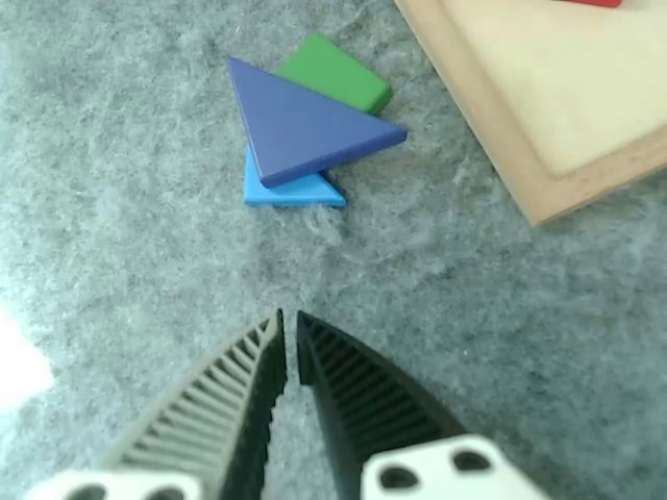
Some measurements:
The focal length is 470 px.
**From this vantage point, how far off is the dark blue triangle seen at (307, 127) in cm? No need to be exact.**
14 centimetres.

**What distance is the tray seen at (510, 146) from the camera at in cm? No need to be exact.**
15 centimetres.

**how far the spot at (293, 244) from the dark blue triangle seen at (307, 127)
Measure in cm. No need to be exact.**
4 centimetres.

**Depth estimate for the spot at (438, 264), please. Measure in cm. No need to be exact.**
15 centimetres.

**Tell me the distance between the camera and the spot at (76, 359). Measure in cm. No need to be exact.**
16 centimetres.

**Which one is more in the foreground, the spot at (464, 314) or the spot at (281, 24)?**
The spot at (464, 314).

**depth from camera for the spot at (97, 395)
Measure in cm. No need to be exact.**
16 centimetres.

